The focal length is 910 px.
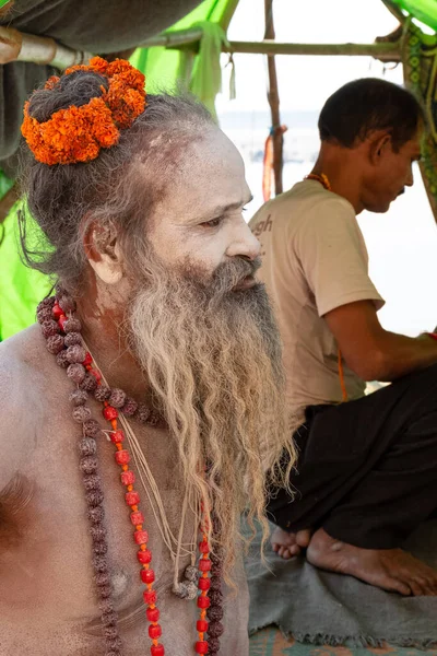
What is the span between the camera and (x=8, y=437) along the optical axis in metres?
1.59

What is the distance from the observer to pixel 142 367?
1831 mm

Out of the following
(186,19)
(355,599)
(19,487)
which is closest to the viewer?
(19,487)

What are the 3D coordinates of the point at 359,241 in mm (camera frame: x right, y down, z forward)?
(516, -317, 3303)

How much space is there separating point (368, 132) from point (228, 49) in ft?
4.83

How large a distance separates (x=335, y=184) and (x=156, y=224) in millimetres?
1958

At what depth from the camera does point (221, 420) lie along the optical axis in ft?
6.04

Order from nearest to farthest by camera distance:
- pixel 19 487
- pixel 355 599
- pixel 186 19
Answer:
1. pixel 19 487
2. pixel 355 599
3. pixel 186 19

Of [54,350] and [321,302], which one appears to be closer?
[54,350]

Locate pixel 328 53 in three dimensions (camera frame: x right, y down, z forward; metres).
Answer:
(0.61, -1.52, 5.02)

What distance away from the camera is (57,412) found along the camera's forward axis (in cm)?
172

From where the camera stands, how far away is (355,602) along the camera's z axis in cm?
308

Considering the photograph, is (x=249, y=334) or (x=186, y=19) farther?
(x=186, y=19)

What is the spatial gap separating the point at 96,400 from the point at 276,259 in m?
1.72

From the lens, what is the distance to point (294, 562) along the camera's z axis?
11.3ft

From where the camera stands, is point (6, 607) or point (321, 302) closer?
point (6, 607)

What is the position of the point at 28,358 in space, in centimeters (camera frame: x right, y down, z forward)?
(-36, 6, 174)

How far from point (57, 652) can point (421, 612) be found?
5.30 feet

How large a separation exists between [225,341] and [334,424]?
1.63m

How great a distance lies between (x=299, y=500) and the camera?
3426mm

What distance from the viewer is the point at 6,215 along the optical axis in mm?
3805

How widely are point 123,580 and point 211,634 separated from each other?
1.01ft

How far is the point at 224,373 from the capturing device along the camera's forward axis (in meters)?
1.82
